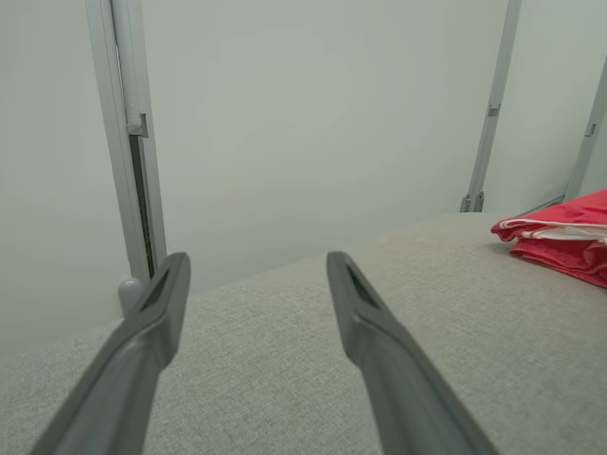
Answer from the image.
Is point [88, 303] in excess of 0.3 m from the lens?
Yep
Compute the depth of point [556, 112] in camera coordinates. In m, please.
1.267
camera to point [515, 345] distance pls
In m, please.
0.253
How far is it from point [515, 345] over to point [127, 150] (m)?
0.528
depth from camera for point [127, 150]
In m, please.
0.503
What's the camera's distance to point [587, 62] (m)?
1.210
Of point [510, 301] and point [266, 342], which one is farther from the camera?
point [510, 301]
